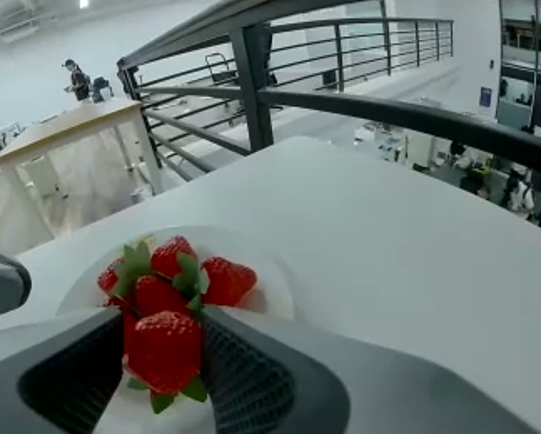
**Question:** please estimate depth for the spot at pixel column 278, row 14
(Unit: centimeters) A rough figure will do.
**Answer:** Estimated at 40 centimeters.

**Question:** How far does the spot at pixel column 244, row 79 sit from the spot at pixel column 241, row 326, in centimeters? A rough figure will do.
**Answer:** approx 61 centimeters

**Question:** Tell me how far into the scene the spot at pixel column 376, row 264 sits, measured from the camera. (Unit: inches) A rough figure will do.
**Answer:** Approximately 7 inches.

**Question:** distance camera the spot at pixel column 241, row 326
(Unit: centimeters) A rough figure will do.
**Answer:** It's about 9 centimeters away.

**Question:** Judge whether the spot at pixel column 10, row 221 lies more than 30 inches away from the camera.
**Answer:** yes

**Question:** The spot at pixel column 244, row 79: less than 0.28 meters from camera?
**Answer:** no

